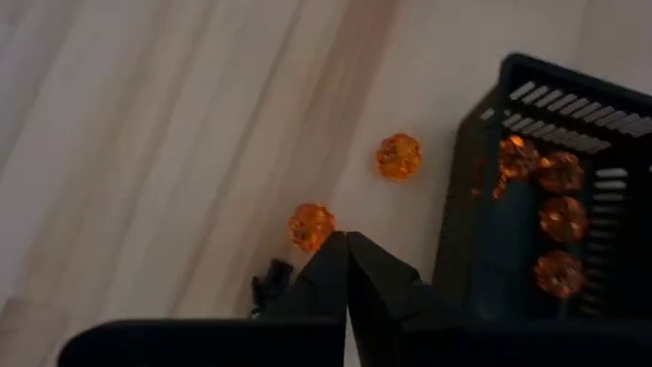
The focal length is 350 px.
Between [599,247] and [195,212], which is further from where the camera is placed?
[599,247]

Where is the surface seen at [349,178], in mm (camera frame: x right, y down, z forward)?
(12, -3, 180)

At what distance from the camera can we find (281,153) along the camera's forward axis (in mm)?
175

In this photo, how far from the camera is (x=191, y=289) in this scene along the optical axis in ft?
0.530

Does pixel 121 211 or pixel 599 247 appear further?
pixel 599 247

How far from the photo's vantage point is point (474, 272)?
0.143m

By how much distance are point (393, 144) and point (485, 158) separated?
46mm

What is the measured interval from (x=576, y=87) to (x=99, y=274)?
226mm

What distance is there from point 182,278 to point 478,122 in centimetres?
15.4

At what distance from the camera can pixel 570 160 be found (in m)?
0.195

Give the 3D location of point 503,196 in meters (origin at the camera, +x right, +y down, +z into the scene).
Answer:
(0.097, 0.007, 0.193)

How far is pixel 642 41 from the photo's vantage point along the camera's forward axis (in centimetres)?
22.4

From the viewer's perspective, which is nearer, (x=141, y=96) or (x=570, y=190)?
(x=141, y=96)

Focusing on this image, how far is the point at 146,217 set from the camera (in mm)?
161

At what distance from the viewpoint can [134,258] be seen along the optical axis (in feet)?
0.519

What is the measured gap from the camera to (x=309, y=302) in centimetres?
6.3

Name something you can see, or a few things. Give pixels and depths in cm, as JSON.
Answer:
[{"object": "orange trinket", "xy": [311, 225], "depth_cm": 16.3}]

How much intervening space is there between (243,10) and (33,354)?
0.184 metres
